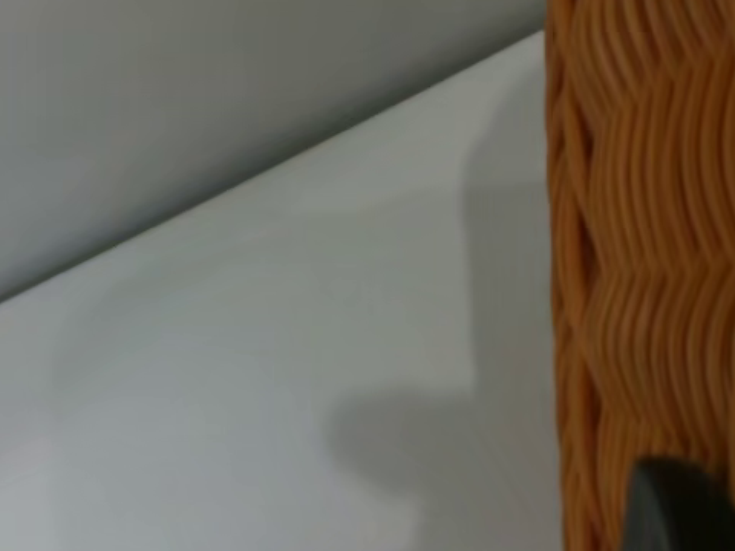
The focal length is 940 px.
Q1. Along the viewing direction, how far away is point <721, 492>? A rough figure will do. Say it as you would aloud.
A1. one hundred fourteen millimetres

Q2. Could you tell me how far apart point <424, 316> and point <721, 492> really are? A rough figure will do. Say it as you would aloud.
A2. two hundred twenty-four millimetres

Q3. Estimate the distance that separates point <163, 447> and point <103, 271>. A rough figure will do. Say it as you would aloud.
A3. seventy-three millimetres

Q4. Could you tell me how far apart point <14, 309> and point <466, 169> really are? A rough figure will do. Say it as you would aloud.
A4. one hundred eighty millimetres

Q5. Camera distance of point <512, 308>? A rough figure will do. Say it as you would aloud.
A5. three hundred thirty-three millimetres

